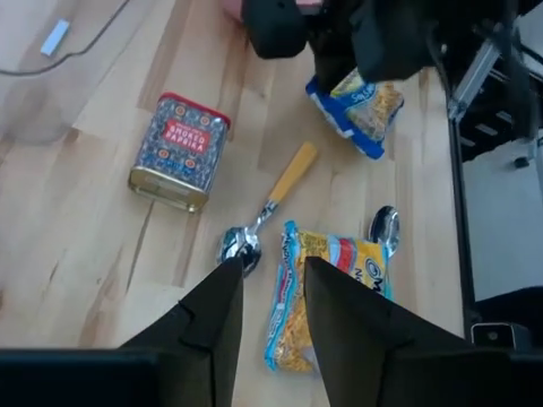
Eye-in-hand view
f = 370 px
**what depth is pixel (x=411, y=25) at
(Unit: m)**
Maybe 0.255 meters.

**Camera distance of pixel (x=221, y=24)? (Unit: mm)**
422 millimeters.

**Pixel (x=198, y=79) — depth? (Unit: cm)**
Close to 38.1 centimeters.

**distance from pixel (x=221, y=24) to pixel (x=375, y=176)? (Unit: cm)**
Somewhere around 25.3 centimeters.

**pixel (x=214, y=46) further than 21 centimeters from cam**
yes

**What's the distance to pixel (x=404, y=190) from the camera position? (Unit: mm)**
Somewhere near 457 millimeters.

